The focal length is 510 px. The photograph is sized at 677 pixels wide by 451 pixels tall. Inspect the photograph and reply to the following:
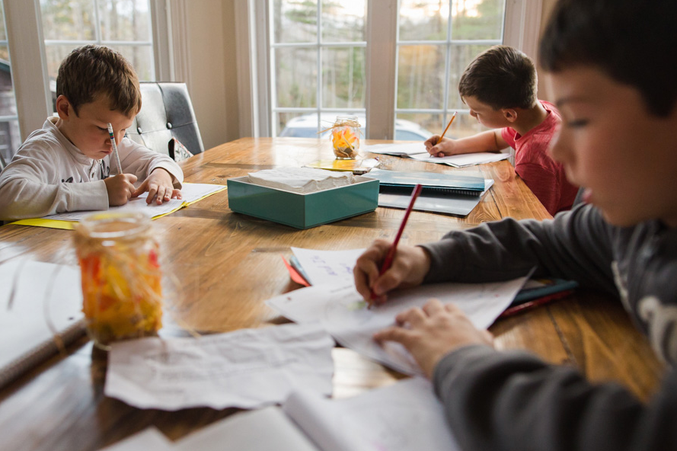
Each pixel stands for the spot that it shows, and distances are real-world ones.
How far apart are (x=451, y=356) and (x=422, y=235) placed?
1.56ft

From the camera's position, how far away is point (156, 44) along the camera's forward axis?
9.48ft

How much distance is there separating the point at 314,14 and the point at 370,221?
2382 millimetres

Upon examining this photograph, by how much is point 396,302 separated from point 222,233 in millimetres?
412

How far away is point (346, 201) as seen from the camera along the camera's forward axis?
3.36 ft

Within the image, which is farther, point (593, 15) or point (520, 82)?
point (520, 82)

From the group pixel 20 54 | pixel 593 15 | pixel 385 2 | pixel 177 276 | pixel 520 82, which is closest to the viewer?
pixel 593 15

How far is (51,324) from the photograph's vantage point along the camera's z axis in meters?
0.50

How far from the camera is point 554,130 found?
1.68 meters

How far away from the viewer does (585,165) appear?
516mm

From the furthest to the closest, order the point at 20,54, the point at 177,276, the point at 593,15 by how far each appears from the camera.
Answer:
the point at 20,54 > the point at 177,276 > the point at 593,15

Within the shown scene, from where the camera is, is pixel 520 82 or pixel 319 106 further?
pixel 319 106

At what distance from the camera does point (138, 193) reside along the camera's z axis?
1.22 meters

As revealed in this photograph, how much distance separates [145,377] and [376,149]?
162 cm

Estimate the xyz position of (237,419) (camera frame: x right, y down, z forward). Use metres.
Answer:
(-0.08, 0.16, 0.42)

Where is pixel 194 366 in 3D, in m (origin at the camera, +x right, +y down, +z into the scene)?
(-0.14, 0.13, 0.49)

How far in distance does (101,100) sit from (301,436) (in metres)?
1.19

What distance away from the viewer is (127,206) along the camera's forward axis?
1146mm

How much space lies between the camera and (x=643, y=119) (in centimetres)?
47

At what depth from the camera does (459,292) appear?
673mm

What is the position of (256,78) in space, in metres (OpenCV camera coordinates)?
(-0.52, -0.93, 3.22)

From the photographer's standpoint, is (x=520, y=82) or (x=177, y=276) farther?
(x=520, y=82)

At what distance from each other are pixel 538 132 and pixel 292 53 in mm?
1896
